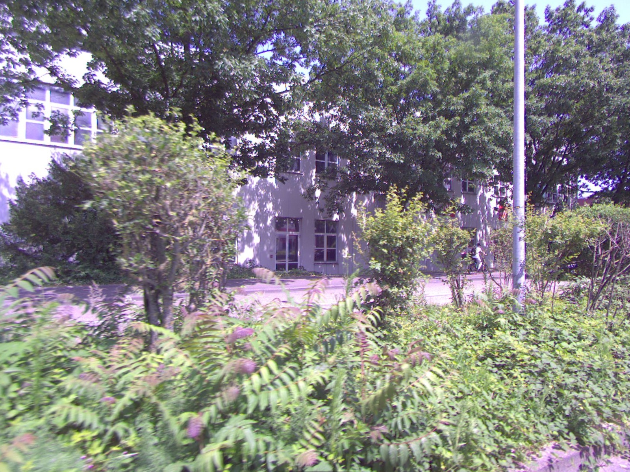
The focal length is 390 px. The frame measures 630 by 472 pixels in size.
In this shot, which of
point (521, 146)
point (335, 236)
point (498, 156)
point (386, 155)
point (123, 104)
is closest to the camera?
point (123, 104)

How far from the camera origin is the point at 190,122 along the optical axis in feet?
8.90

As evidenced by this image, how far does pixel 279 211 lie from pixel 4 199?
47.2 feet

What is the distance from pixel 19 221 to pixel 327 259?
60.2 ft

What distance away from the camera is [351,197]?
1137 inches

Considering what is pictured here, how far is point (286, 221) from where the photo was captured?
26.5 m

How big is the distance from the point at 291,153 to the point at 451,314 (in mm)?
11067

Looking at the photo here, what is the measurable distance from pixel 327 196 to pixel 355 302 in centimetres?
1925

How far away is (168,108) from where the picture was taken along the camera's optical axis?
2.69 meters

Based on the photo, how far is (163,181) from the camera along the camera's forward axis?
9.57 ft

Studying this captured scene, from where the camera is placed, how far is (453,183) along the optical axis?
112 ft

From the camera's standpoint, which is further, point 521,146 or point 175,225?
point 521,146

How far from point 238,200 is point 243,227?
1.41 ft

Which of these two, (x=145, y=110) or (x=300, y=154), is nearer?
(x=145, y=110)

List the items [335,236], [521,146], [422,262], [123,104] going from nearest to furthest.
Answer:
[123,104], [422,262], [521,146], [335,236]

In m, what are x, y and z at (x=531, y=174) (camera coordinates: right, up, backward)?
(14.65, 3.98, -26.01)

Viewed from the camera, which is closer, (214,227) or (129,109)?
(129,109)

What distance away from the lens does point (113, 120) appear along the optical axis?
300cm

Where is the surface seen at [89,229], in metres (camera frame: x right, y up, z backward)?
(-7.97, 0.21, -13.84)

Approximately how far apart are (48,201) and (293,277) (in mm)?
9814

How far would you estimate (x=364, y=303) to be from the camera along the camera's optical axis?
14.1 feet

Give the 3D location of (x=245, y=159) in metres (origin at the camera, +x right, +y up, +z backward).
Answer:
(-2.73, 2.93, -15.48)

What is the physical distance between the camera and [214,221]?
3459mm
